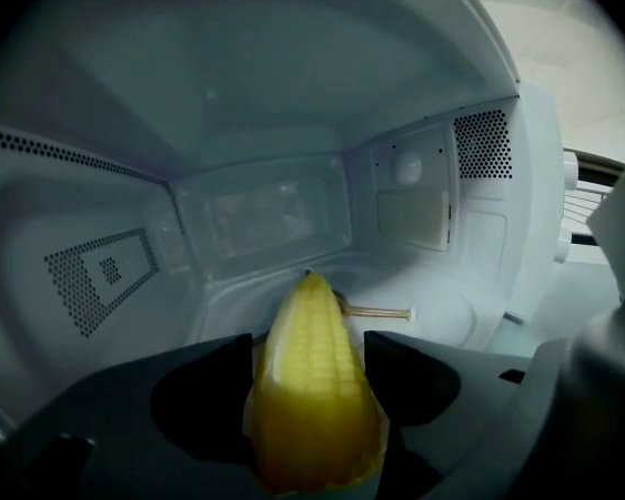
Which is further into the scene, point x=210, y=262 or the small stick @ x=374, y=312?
Point x=210, y=262.
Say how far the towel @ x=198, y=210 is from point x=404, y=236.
Not visible.
